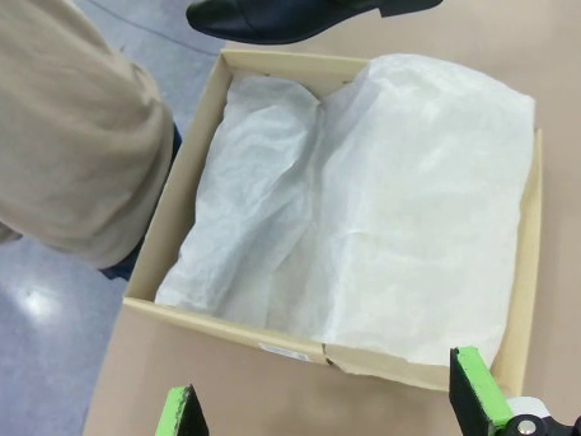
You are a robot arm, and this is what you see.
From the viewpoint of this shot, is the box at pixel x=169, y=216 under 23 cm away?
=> No
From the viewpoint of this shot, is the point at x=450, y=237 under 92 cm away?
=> Yes
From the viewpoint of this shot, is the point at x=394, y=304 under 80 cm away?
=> Yes
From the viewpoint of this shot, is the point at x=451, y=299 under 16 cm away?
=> No
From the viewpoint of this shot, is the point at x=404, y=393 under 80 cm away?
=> Yes
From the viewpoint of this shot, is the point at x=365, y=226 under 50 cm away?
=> Yes
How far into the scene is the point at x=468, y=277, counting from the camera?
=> 39.3 cm
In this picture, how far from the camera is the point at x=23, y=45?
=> 40.6 cm
